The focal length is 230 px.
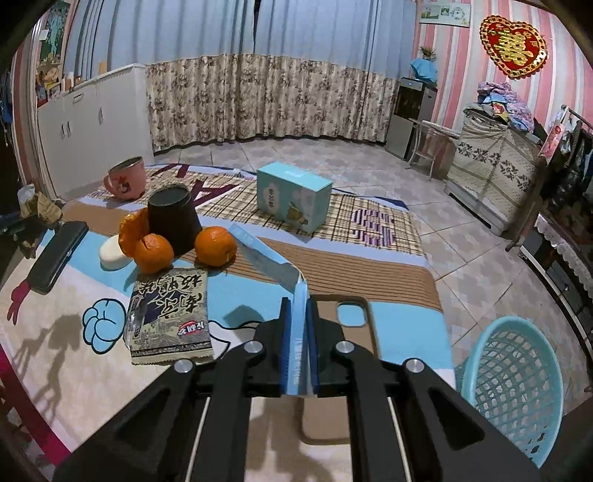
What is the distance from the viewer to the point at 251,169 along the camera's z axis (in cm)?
163.7

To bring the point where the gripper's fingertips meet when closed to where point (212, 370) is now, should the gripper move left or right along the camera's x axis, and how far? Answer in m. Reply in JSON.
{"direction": "left", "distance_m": 0.029}

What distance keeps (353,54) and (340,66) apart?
0.229m

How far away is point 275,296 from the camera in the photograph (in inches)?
9.36

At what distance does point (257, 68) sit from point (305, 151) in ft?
3.258

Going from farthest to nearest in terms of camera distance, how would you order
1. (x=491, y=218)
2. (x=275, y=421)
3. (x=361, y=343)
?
(x=491, y=218)
(x=361, y=343)
(x=275, y=421)

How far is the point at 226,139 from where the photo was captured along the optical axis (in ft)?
6.921

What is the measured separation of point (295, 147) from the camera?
2.154m

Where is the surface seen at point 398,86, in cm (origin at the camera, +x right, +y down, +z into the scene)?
(126.4, -196.4, 216.3)

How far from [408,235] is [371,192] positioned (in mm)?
1285

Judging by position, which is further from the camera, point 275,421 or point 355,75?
point 355,75

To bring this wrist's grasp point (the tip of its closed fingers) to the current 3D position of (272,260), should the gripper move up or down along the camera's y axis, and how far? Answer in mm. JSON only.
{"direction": "up", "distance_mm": 26}

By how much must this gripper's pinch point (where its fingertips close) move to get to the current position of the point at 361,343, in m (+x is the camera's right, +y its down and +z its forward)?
(0.060, 0.060, 0.068)

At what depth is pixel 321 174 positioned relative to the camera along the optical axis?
168.6 centimetres

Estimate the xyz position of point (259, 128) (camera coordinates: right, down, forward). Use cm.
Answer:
(-39.9, -120.5, 217.5)

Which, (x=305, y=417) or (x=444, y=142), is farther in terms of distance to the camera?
(x=444, y=142)

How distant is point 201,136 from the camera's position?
1990mm

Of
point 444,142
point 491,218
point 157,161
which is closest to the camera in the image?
point 491,218

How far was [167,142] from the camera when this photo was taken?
6.015 feet

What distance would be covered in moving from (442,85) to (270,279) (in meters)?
2.953

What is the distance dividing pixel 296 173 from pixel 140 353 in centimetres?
29.7

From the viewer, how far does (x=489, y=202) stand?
1364 millimetres

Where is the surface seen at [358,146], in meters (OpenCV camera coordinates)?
(0.732, -1.167, 2.513)

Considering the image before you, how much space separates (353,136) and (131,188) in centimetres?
271.3

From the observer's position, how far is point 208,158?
69.79 inches

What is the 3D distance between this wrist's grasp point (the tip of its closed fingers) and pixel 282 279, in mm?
25

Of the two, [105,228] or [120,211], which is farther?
[120,211]
